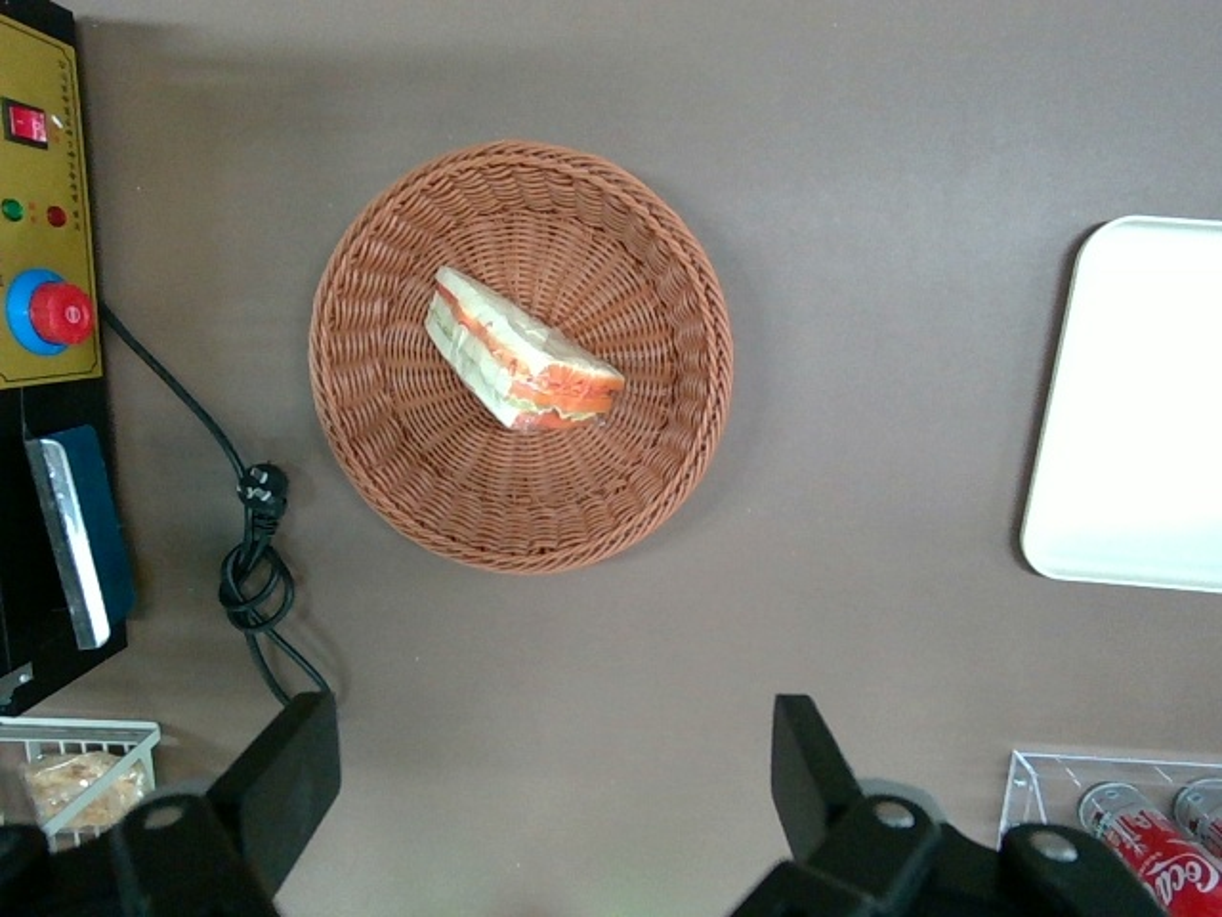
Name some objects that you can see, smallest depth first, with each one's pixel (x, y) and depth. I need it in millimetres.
- wrapped bread: [526, 371]; 433 mm
- brown wicker basket: [573, 237]; 521 mm
- red soda can: [1175, 868]; 539 mm
- white rectangular tray: [1127, 486]; 551 mm
- clear plastic container: [1043, 786]; 609 mm
- wrapped bread: [52, 782]; 635 mm
- white plastic basket: [35, 732]; 650 mm

